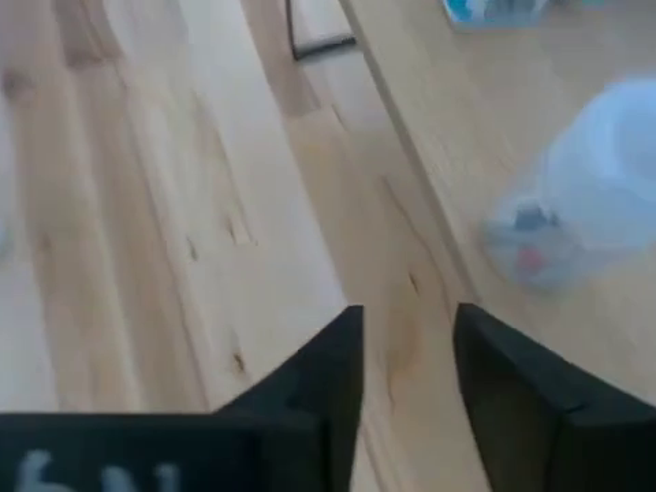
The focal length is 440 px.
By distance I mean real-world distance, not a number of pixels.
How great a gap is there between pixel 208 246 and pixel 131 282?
5.1 cm

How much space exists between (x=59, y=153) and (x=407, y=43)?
261mm

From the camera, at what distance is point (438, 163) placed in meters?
0.146

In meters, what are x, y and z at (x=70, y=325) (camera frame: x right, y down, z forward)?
(-0.155, 0.048, 0.280)

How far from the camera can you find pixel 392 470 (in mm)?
251

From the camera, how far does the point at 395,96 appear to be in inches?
6.06

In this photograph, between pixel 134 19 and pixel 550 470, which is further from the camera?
pixel 134 19

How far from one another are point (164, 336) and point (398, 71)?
0.683ft

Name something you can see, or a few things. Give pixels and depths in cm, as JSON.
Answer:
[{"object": "translucent bottle", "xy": [623, 172], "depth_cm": 9.3}]

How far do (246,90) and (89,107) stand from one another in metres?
0.110

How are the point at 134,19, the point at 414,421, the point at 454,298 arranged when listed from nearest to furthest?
1. the point at 414,421
2. the point at 454,298
3. the point at 134,19

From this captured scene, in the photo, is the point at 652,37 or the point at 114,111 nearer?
the point at 652,37

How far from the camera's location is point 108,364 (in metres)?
0.273

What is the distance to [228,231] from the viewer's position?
0.972 ft

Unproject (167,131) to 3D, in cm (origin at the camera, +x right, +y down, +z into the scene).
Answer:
(-11.1, -7.9, 31.9)

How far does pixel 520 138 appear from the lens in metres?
0.147

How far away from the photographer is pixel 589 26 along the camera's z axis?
16.2 centimetres

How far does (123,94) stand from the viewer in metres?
0.329
